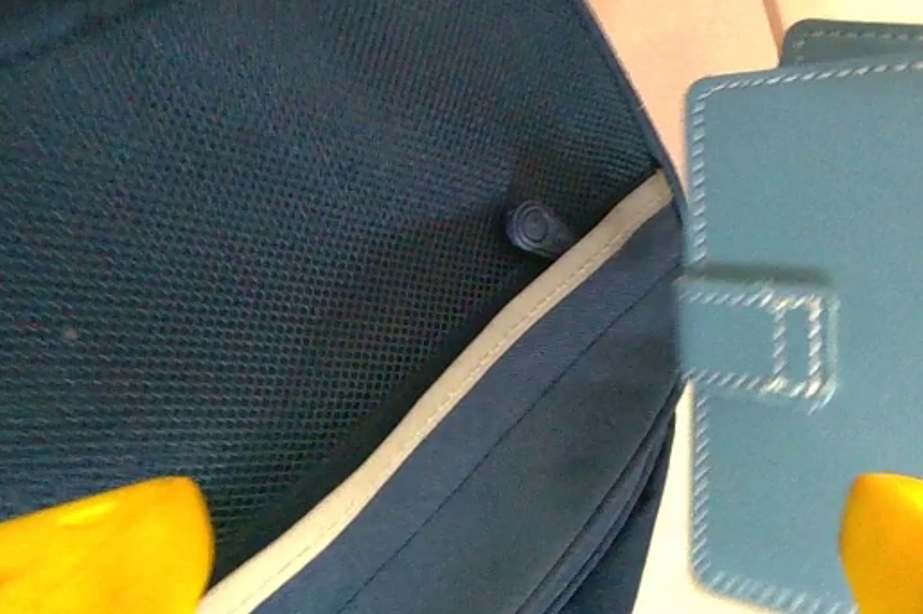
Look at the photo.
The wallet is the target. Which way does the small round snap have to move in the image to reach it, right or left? Right
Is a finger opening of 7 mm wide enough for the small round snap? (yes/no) No
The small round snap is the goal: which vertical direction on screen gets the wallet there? Up
